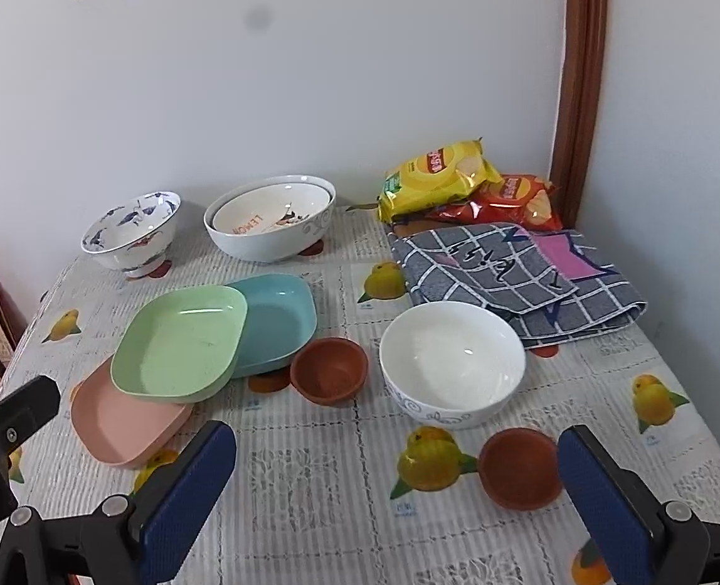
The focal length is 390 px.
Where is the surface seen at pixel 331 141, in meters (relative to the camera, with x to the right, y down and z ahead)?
(-0.051, -0.253, 0.614)

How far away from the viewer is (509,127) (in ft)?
2.044

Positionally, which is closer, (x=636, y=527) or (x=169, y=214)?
(x=636, y=527)

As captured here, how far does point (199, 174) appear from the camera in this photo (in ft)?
2.006

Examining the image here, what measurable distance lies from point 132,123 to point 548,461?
745 mm

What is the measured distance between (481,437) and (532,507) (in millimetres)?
88

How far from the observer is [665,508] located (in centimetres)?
5.6

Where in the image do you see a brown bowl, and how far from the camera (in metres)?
(520, 467), 0.264 metres

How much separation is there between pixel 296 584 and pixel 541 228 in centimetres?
51.0

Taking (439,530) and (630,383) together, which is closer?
(439,530)

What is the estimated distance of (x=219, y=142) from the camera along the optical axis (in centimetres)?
58.8

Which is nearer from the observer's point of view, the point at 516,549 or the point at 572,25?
the point at 516,549

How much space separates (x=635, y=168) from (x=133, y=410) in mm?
764

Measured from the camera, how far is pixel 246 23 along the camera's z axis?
47.7 centimetres

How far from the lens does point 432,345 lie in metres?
0.358

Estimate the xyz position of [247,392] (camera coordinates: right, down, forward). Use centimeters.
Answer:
(-11.4, 9.8, 36.5)

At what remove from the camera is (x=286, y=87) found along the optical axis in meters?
0.551

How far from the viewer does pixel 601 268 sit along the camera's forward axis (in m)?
0.419

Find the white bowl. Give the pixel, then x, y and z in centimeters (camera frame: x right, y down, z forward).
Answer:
[451,363], at (8.6, 6.8, 35.6)
